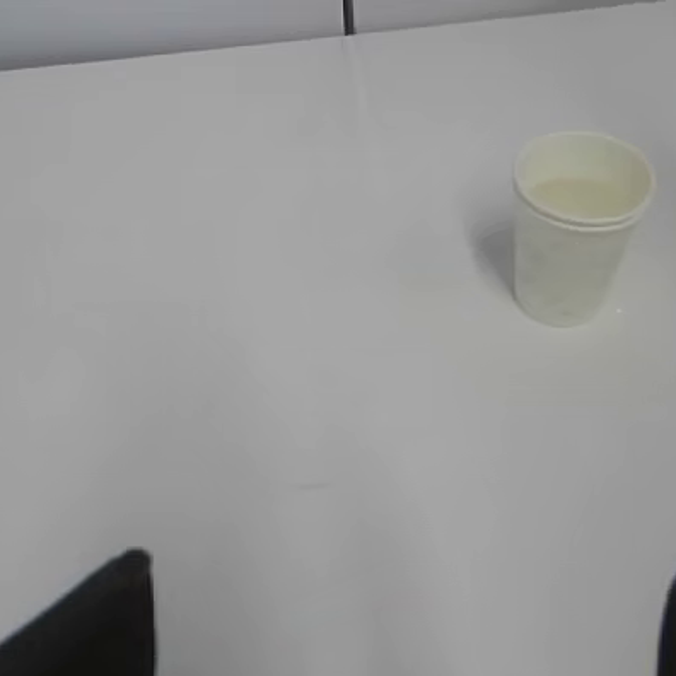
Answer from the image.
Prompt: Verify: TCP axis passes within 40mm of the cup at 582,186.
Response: no

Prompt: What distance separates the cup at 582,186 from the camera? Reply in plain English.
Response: About 440mm from the camera.

